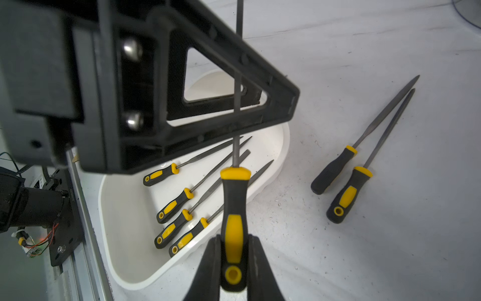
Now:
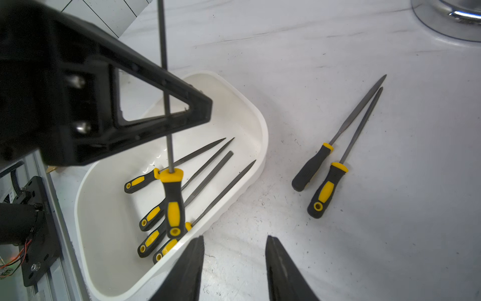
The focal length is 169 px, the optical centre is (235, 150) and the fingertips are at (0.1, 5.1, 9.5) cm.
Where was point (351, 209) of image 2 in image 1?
[374, 216]
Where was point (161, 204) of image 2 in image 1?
[178, 198]
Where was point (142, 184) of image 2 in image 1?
[160, 178]
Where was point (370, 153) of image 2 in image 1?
[398, 159]
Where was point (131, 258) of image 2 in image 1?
[148, 249]
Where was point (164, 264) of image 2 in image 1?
[181, 257]
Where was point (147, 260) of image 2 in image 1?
[163, 251]
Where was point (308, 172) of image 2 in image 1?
[329, 175]
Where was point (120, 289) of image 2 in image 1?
[139, 277]
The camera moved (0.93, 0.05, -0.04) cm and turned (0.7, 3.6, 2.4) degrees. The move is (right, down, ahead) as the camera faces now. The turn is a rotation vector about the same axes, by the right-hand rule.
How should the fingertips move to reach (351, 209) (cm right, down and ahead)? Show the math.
Match in image 1: (374, 216)
Lens distortion: small
Without the rotation = (374, 216) rotated by (-0.7, -3.6, -2.4) degrees = (360, 210)
Shift in x = 360 - 351 = 9 px, too small to triangulate
Depth by eye ≈ 18.0 cm
Right of the camera ≈ 12.4 cm
Down from the camera ≈ 5.9 cm
From the fingertips = (right, down, depth) - fingertips = (12.4, 5.9, 18.0) - (0.1, 5.1, 9.5) = (12.3, 0.8, 8.5) cm
Is that point where the fingertips would close? no
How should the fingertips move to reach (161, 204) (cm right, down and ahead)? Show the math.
Match in image 1: (178, 198)
Lens distortion: small
Without the rotation = (178, 198) rotated by (-0.7, -3.6, -2.4) degrees = (168, 204)
Shift in x = 168 - 161 = 7 px, too small to triangulate
Depth by eye ≈ 24.2 cm
Right of the camera ≈ -10.7 cm
Down from the camera ≈ 7.2 cm
From the fingertips = (right, down, depth) - fingertips = (-10.7, 7.2, 24.2) - (0.1, 5.1, 9.5) = (-10.8, 2.1, 14.7) cm
Is that point where the fingertips would close? no
